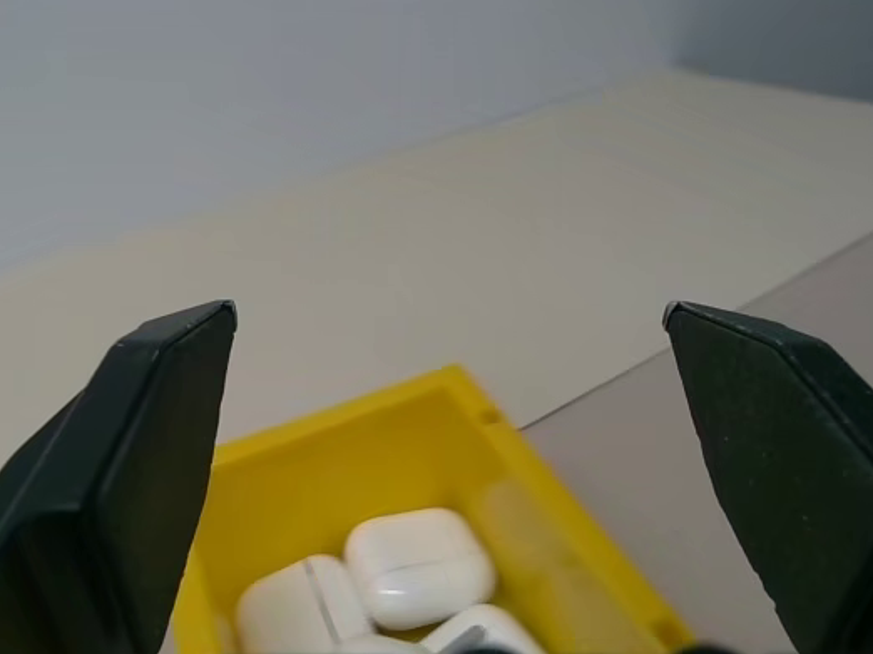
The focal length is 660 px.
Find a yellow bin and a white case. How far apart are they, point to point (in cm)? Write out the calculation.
Yellow bin: at (427, 440), depth ≈ 25.2 cm
White case: at (418, 566), depth ≈ 24.0 cm
Offset across the image ≈ 4.3 cm
Depth offset = 25.2 - 24.0 = 1.2 cm
Distance = √(offset across the image² + depth offset²) = √(4.3² + 1.2²) = 4.5 cm
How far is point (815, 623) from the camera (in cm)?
6.9
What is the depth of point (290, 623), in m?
0.226
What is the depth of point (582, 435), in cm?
32.3
